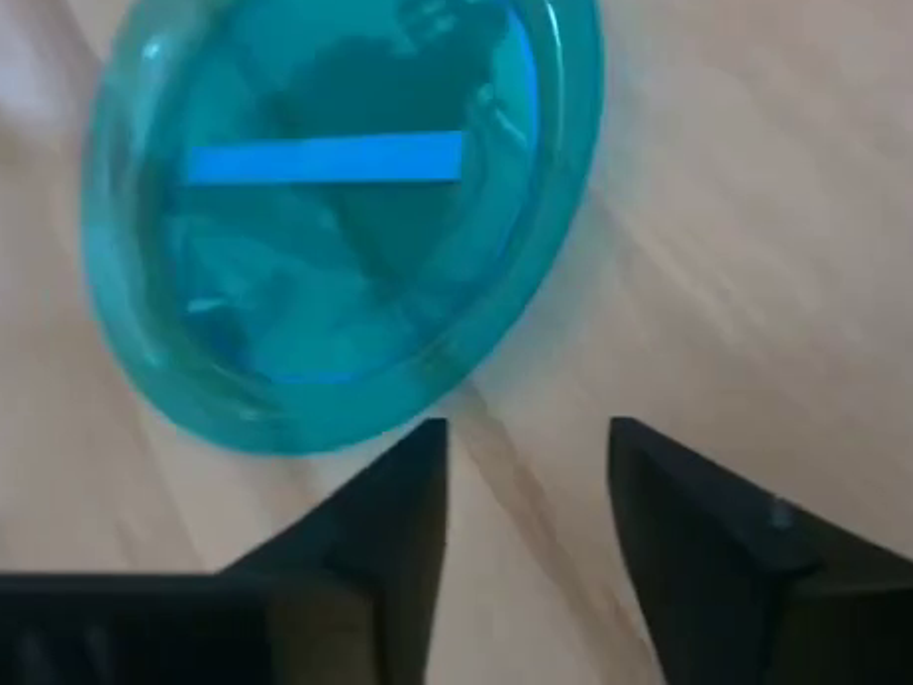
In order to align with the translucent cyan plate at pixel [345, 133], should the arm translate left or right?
Looks like left.
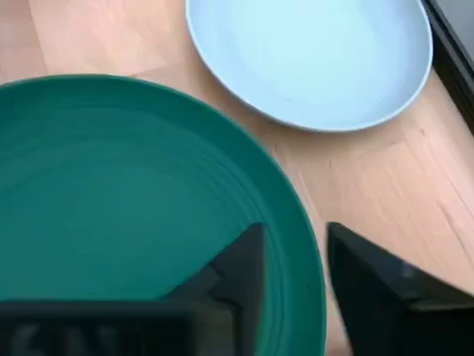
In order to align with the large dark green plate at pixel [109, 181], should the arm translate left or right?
Looks like left.
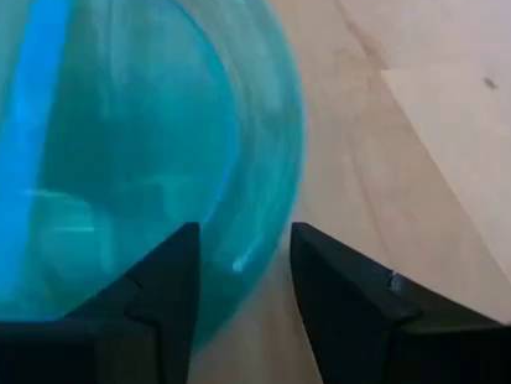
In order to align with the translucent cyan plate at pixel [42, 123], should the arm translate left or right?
Looks like left.
